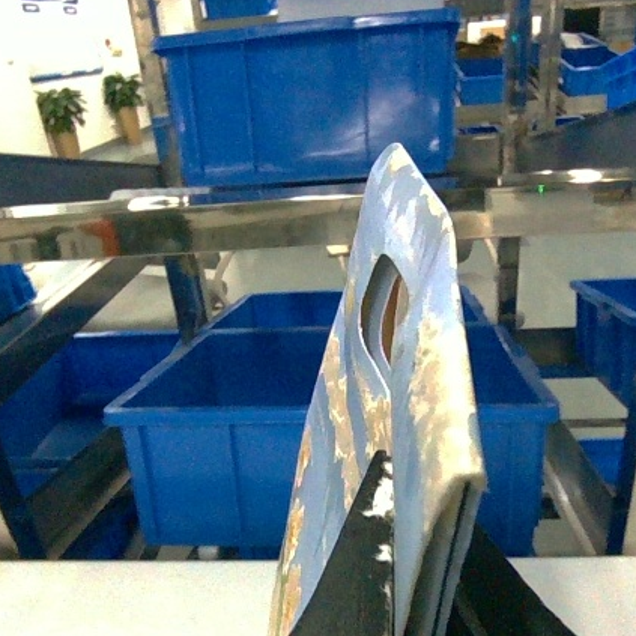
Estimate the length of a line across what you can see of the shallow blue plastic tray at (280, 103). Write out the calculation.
Real span ≈ 32.4 cm
Endpoints: (171, 112), (453, 89)
Apparent span = sqrt((453 - 171)^2 + (112 - 89)^2) = 283 px
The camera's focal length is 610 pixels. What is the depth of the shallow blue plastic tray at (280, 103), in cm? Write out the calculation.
Depth = focal length * real span / apparent span = 610 * 32.4 / 283 = 69.8 cm
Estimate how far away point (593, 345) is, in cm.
107.5
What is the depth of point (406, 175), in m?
0.127
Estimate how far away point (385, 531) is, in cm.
7.6
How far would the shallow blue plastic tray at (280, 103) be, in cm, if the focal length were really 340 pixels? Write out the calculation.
Depth = focal length * real span / apparent span = 340 * 32.4 / 283 = 38.9 cm
